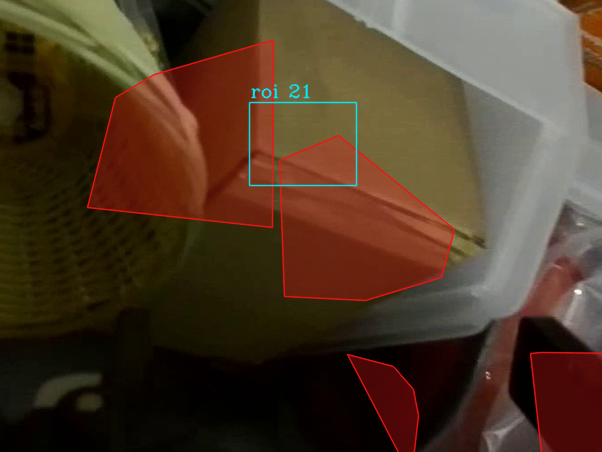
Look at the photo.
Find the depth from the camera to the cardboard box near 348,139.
228 mm.
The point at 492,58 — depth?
236 mm.
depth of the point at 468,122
276 mm.
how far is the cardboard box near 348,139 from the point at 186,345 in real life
158 mm.
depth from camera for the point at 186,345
334 mm.
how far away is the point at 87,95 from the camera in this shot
233 mm.
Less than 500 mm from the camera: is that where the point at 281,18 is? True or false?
True.
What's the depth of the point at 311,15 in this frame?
246 mm.
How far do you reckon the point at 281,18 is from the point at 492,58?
72 mm.
